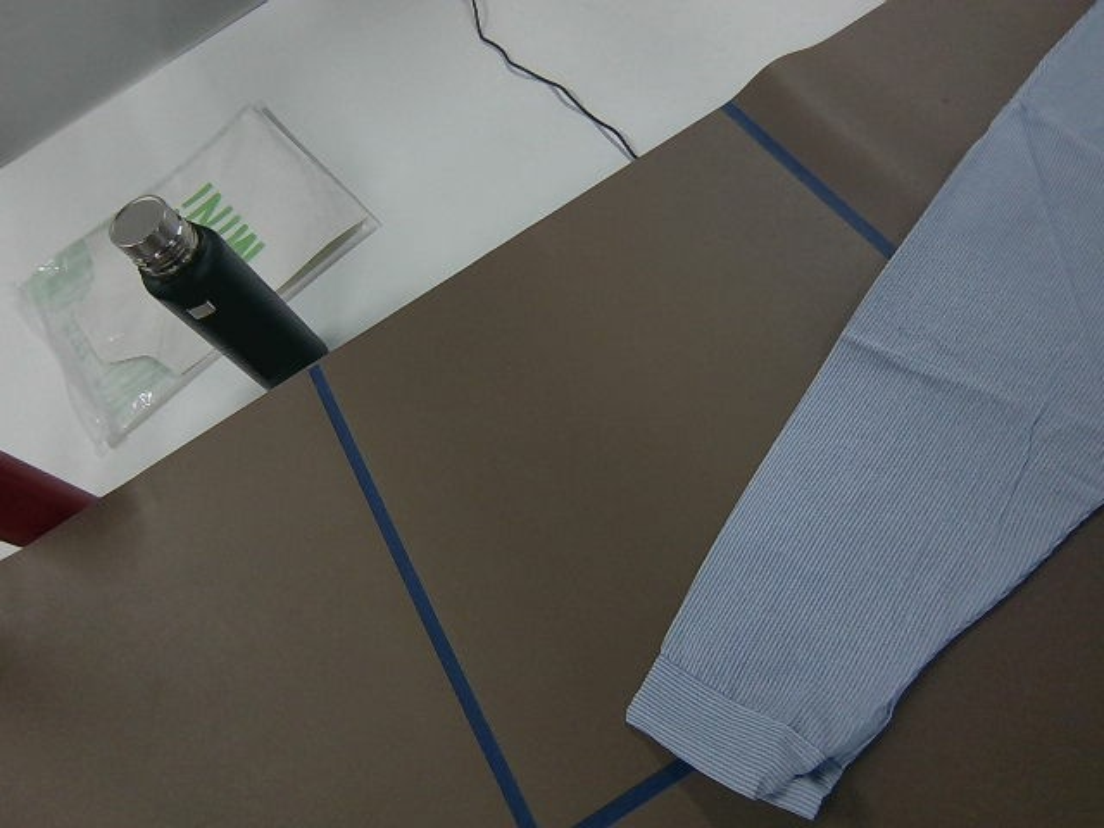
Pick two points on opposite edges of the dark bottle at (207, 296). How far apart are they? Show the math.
Physical size: about 7.1 cm
Endpoints: (183, 321), (244, 260)
Size in the image = sqrt((244 - 183)^2 + (321 - 260)^2) = 86 px
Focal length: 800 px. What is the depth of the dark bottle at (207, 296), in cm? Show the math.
Distance from the camera = focal length * physical size / size in the image = 800 * 7.1 / 86 = 66.0 cm
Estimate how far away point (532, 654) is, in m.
0.50
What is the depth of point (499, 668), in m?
0.50
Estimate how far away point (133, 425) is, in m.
0.82
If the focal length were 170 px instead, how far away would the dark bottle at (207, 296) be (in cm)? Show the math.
Distance from the camera = focal length * physical size / size in the image = 170 * 7.1 / 86 = 14.0 cm
